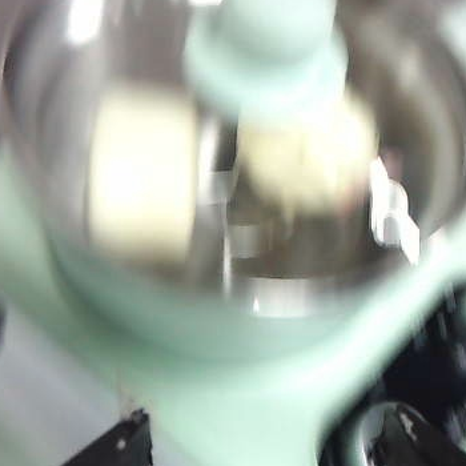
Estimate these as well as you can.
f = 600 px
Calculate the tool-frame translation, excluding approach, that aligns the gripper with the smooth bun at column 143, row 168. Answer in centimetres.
left: 4.5 cm / up: 3.5 cm

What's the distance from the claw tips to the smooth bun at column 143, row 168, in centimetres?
about 12.0 cm

